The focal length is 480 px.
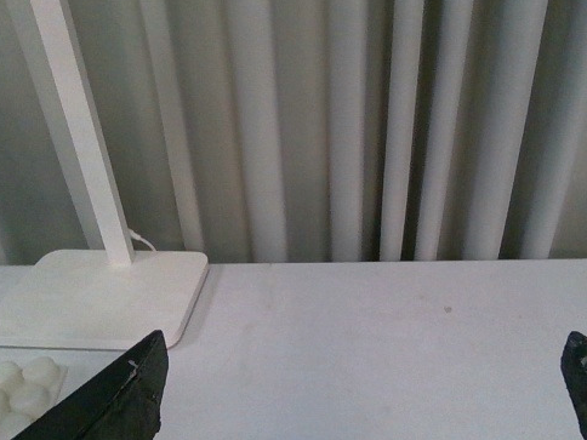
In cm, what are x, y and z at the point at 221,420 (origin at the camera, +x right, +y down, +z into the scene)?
(-6.1, 16.9, 40.4)

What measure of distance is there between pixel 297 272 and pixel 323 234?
8.9cm

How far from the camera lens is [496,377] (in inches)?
16.95

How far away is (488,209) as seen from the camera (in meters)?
0.57

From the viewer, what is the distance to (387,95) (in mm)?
562

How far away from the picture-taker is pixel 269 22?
506 mm

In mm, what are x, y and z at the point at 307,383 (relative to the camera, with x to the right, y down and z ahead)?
(13, 149, 434)

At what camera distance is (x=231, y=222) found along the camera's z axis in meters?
0.66

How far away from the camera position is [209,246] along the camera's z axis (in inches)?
26.40

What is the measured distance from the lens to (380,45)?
0.53 metres

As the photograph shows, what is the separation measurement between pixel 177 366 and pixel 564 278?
453 mm

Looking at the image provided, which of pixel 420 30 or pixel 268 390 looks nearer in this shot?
pixel 268 390

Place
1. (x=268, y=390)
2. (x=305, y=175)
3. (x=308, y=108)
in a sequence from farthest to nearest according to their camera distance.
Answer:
(x=305, y=175) > (x=308, y=108) > (x=268, y=390)

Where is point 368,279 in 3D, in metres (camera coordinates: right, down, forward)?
(0.090, 0.072, 0.578)

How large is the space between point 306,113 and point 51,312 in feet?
1.17

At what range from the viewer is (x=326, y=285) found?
0.57 metres

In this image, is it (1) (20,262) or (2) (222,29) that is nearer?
(2) (222,29)

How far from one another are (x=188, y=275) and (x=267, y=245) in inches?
4.71

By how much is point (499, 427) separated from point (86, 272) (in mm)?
472

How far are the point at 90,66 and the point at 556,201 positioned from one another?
1.867ft

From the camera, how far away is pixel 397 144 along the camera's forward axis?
553 mm

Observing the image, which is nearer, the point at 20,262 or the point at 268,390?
the point at 268,390

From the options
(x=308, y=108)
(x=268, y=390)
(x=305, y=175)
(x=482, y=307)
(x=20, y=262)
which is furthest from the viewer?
(x=20, y=262)
